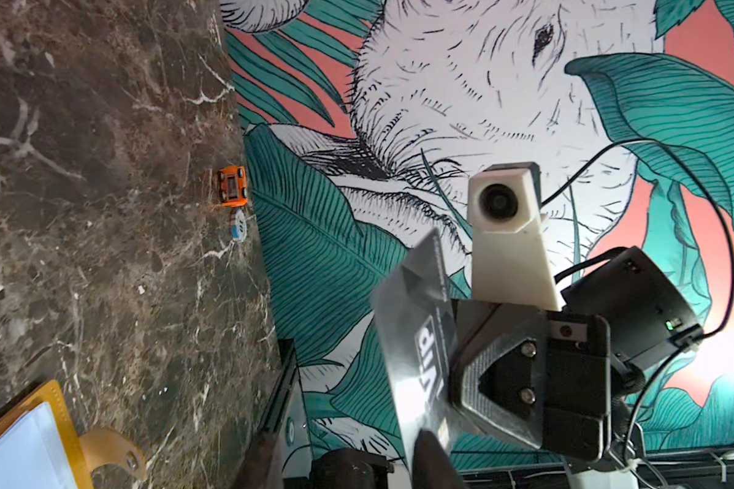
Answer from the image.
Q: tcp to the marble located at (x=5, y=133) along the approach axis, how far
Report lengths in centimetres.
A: 15.1 centimetres more.
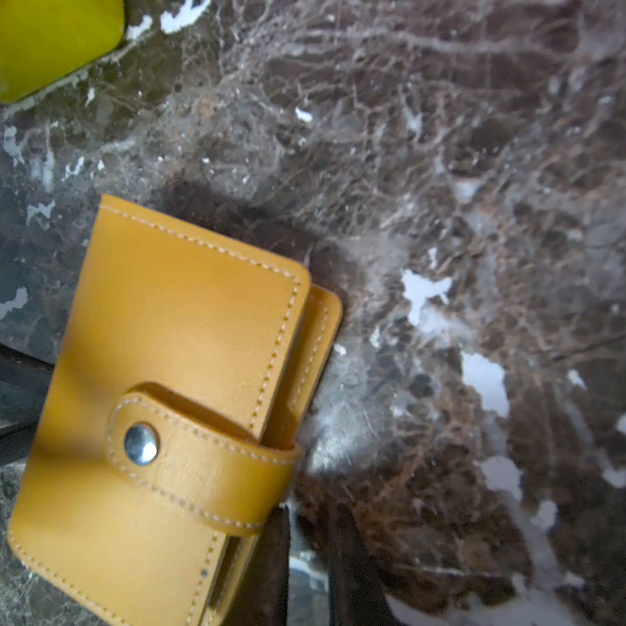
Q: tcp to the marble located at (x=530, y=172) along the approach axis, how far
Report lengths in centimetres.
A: 2.3 centimetres more.
